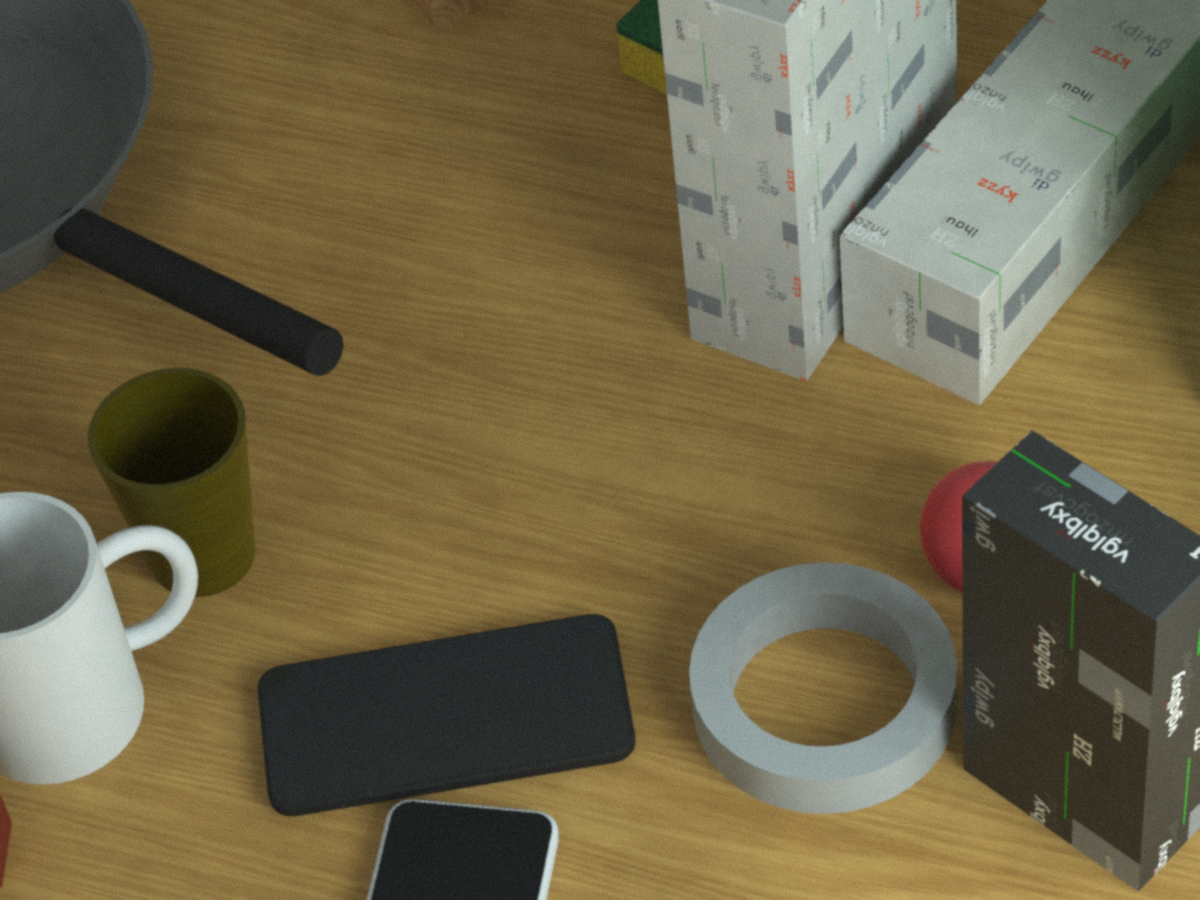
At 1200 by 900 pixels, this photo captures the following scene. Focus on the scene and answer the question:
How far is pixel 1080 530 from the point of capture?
1.221m

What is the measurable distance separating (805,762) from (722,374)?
0.749 feet

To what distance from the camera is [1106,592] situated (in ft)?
3.956

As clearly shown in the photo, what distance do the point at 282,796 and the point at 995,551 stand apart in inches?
12.72

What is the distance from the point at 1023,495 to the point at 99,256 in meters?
0.494

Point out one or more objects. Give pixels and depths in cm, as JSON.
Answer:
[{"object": "phone", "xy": [444, 715], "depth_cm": 140.2}]

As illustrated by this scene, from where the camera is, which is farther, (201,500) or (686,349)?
(686,349)

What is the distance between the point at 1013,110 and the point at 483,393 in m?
0.266

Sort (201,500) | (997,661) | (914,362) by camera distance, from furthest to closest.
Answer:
1. (914,362)
2. (201,500)
3. (997,661)

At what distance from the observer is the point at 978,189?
1478 mm

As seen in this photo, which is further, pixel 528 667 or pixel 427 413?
pixel 427 413

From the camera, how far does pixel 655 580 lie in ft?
4.749

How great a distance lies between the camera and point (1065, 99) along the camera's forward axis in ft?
4.946

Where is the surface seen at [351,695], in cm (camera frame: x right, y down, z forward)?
(-10.3, 10.2, 141.3)

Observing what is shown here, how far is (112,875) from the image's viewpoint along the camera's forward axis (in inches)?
54.19

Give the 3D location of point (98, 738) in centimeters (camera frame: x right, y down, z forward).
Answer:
(-20.5, 11.8, 139.8)

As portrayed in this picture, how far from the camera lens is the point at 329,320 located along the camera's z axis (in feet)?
5.109

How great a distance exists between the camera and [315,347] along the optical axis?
57.20 inches
